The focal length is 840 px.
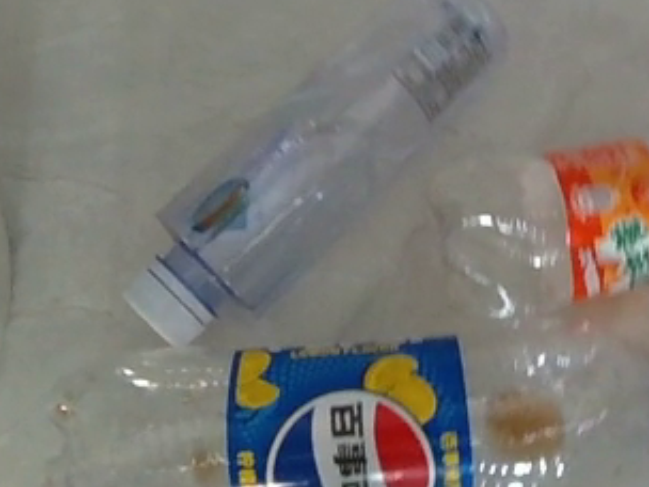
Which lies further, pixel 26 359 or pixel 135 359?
pixel 26 359

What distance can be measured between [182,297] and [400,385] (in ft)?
0.289

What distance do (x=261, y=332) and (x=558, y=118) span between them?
15.9cm

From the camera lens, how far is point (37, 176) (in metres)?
0.380

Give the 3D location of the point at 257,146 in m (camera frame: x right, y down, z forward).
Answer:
(-0.025, -0.037, 0.321)

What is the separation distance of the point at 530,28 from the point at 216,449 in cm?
23.6

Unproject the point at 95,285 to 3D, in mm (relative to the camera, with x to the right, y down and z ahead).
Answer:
(-94, 16, 360)

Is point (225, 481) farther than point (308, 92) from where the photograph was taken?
No

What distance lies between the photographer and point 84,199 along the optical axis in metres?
0.375

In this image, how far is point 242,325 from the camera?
0.339 meters

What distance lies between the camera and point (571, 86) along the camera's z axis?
36.9 cm

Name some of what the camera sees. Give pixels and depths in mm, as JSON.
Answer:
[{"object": "blue-label bottle", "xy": [351, 434], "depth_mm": 270}]

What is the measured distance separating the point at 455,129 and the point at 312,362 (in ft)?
0.447

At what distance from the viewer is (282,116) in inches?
12.73

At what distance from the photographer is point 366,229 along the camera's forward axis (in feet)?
1.164

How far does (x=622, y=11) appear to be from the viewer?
0.380 metres

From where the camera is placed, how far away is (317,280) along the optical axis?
35.0cm

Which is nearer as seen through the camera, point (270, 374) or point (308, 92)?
point (270, 374)
